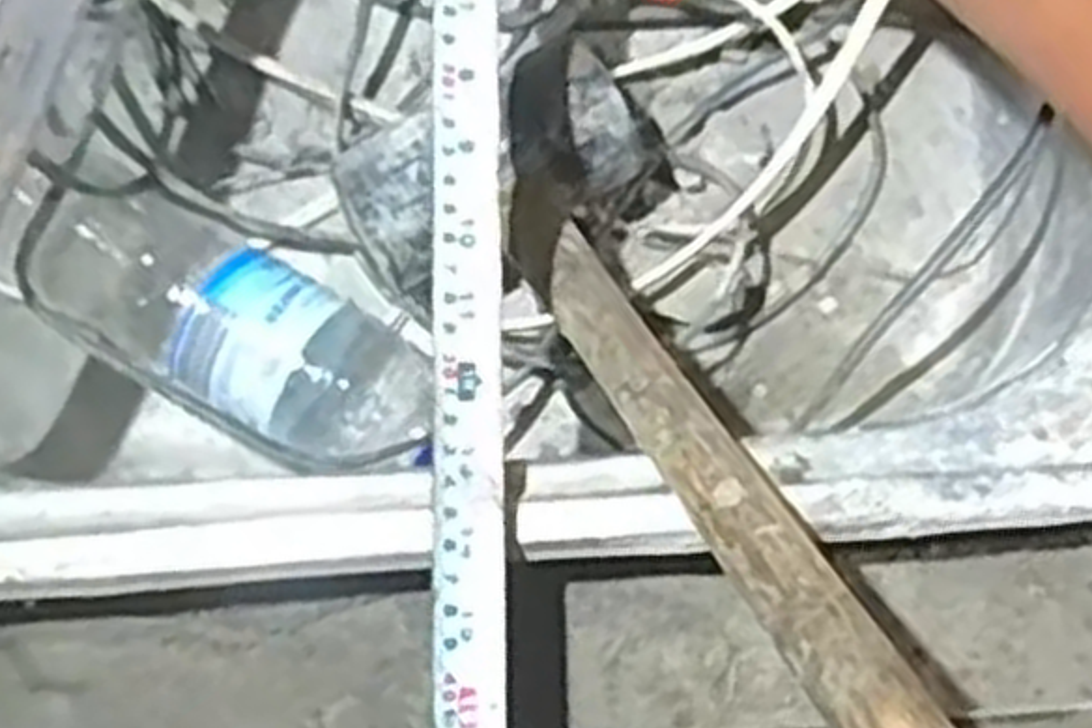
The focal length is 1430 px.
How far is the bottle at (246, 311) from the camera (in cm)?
57.0
